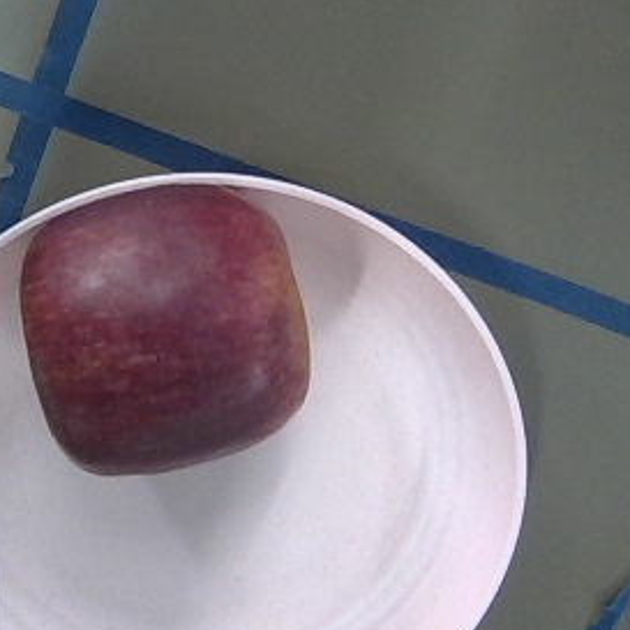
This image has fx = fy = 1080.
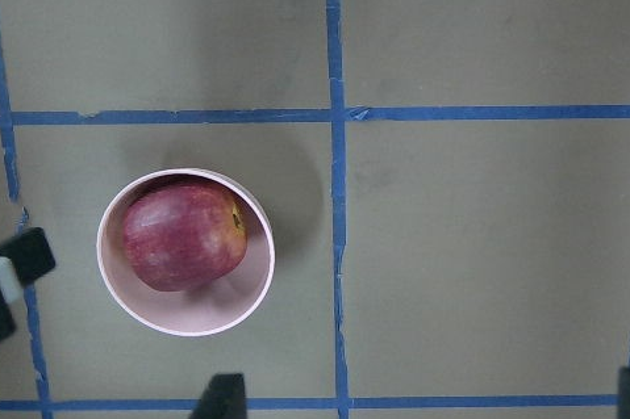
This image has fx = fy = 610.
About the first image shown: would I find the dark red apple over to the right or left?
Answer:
Left
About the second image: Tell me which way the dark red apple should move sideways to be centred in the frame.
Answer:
Right
